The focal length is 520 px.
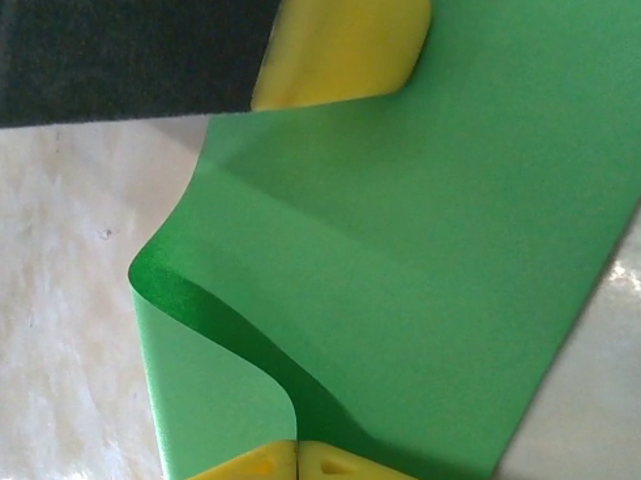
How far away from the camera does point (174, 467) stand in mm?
126

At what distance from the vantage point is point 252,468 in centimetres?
7.7

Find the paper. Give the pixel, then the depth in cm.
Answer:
[422, 217], 9.2 cm

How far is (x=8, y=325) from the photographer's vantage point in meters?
0.215

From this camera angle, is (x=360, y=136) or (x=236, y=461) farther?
(x=360, y=136)

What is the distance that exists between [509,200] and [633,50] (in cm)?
2.6

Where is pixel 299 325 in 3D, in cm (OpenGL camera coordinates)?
(-0.4, -1.8, -10.7)

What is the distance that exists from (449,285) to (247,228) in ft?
0.170

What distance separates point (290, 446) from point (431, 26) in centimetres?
7.8

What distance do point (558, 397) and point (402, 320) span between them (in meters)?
0.028

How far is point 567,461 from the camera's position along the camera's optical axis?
0.074 m

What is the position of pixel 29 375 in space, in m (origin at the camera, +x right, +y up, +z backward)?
(-0.118, -0.055, -0.198)

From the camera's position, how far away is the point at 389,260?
0.095 metres

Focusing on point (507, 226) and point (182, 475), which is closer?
point (507, 226)

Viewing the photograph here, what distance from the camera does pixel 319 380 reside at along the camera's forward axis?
0.102m

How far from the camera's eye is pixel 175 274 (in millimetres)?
133

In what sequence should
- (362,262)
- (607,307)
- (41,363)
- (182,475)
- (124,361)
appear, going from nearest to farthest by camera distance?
1. (607,307)
2. (362,262)
3. (182,475)
4. (124,361)
5. (41,363)

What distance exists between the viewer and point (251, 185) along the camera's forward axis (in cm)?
12.1
